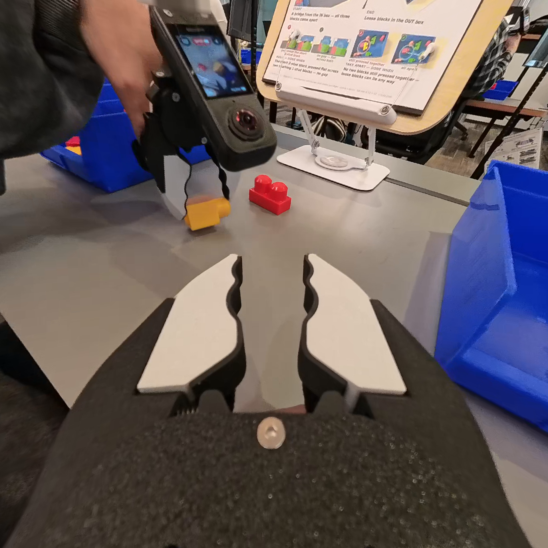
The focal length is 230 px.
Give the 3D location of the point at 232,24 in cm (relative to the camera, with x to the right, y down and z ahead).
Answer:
(-17.2, -103.7, 95.4)

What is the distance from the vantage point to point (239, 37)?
102.1cm

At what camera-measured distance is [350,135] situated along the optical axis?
2.348 meters

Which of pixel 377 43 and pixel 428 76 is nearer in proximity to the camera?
pixel 428 76

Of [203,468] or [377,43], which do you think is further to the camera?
[377,43]

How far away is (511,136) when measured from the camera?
166.3 cm

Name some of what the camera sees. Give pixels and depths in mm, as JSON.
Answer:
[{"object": "blue bin", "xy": [489, 311], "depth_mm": 135}, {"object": "grey table", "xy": [356, 237], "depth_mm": 331}, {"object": "yellow block", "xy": [206, 213], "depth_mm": 290}, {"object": "white stand", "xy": [335, 163], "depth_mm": 507}]

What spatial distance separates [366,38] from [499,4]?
152mm

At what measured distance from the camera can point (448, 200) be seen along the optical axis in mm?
447

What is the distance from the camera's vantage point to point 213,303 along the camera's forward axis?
0.090 metres

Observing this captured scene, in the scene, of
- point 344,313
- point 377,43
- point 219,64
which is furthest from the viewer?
point 377,43

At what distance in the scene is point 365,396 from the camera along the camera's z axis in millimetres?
61

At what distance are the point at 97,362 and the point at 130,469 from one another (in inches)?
7.00

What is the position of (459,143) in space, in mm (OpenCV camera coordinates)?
(2886, -2033, 3579)

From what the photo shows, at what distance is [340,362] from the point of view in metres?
0.068

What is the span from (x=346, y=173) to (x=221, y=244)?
342 millimetres

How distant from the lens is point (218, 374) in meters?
0.067

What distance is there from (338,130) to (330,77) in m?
1.958
